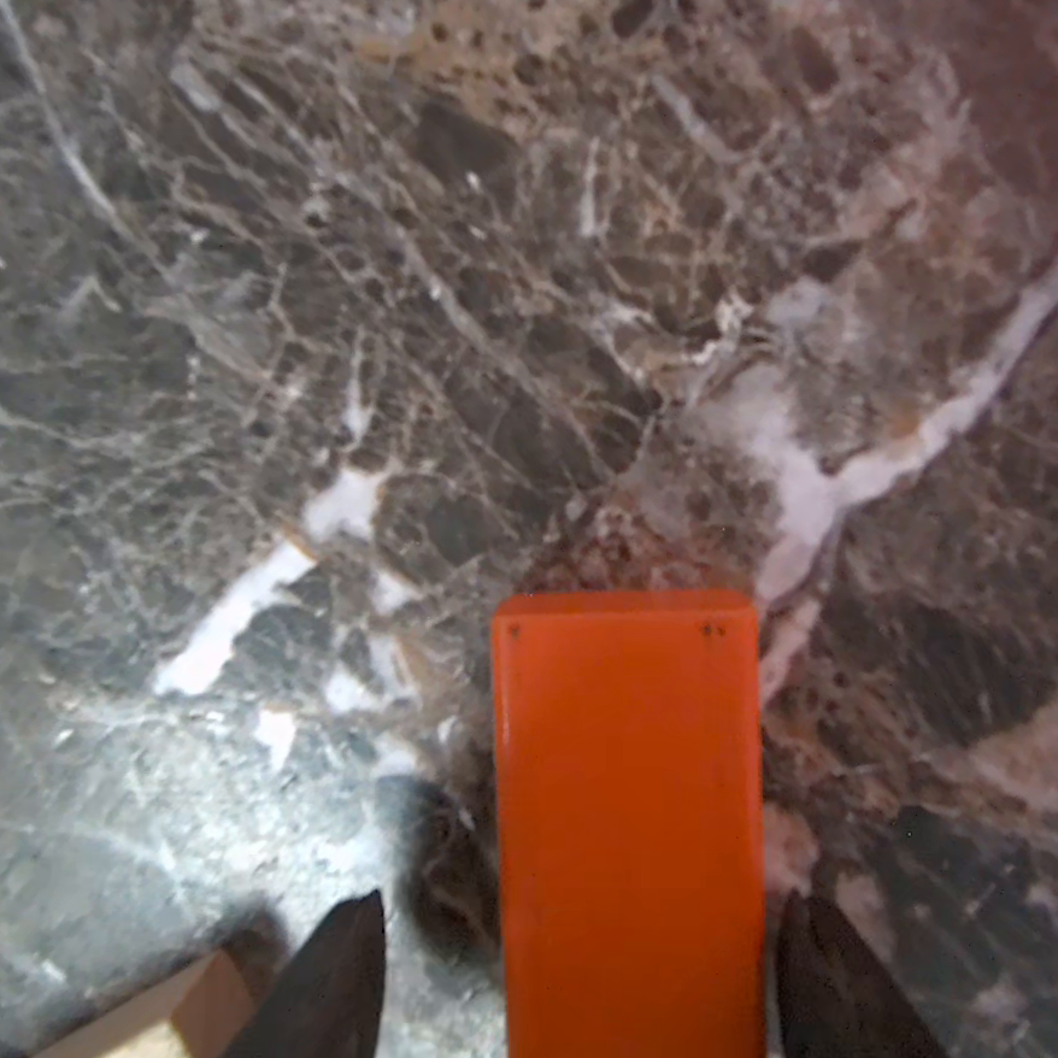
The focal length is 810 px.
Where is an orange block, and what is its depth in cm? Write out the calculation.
Location: (628, 677)
Edge pixels: (503, 888), (762, 882)
Apparent size = sqrt((762 - 503)^2 + (888 - 882)^2) = 259 px
True size ≈ 2.8 cm
Distance from the camera = focal length * true size / apparent size = 810 * 2.8 / 259 = 8.8 cm
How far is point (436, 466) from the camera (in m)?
0.10
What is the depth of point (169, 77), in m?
0.10
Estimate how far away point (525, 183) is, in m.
0.10
